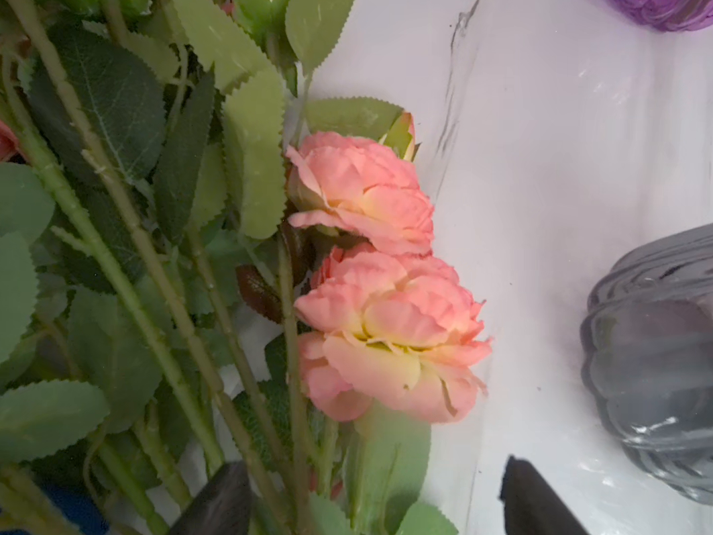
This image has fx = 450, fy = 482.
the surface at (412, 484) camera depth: 17 centimeters
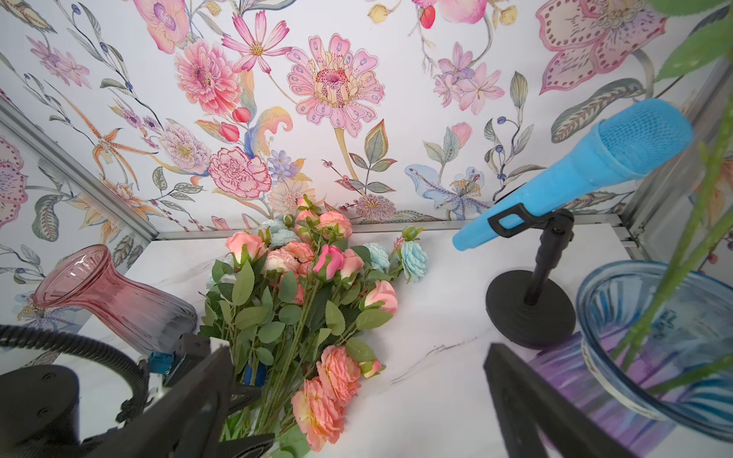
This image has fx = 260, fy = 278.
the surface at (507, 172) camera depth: 45 centimeters
